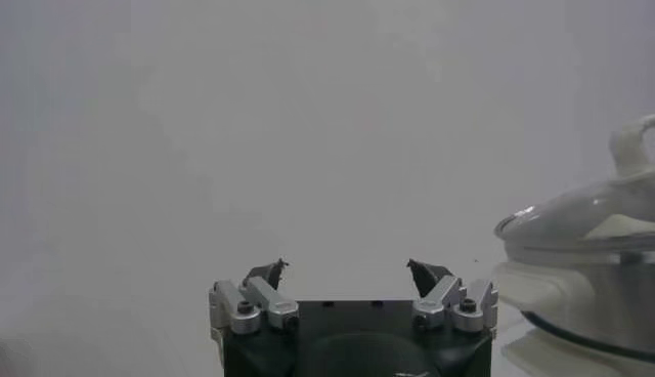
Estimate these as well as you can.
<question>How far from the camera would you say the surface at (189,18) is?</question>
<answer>~55.4cm</answer>
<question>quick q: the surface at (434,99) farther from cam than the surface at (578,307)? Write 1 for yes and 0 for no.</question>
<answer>1</answer>
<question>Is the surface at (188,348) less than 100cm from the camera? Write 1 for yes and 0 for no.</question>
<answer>1</answer>
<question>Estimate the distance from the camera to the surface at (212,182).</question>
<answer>~53.7cm</answer>
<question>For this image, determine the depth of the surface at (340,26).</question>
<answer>~60.3cm</answer>
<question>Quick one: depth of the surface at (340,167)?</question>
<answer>~57.2cm</answer>
